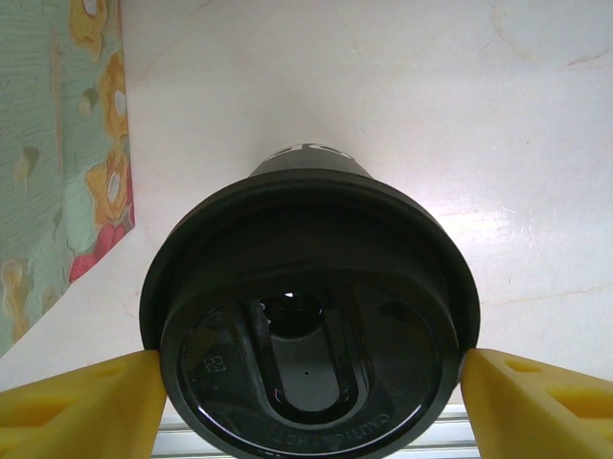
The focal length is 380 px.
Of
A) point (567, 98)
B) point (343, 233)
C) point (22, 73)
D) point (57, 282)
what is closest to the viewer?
point (343, 233)

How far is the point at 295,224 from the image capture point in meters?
0.077

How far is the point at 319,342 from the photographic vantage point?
0.251 ft

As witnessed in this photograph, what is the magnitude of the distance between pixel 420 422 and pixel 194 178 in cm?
15.5

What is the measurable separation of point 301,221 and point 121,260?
6.92 inches

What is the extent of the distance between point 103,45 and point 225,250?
0.420 ft

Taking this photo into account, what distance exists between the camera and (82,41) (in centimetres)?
13.5

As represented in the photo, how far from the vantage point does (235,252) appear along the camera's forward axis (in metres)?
0.074

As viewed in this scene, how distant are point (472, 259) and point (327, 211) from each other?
0.534 feet

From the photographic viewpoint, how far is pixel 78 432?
0.061m

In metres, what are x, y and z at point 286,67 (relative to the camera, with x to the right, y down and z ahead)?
(-0.009, -0.075, 0.173)

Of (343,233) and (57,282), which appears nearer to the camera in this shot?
(343,233)

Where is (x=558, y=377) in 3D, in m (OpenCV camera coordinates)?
(0.050, 0.029, 0.074)

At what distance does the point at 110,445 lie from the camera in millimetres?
71

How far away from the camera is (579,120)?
7.13 inches

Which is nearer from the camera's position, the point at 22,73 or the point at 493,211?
the point at 22,73

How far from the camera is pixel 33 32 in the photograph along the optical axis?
0.106 metres

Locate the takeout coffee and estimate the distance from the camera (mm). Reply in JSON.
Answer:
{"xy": [308, 325], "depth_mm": 75}
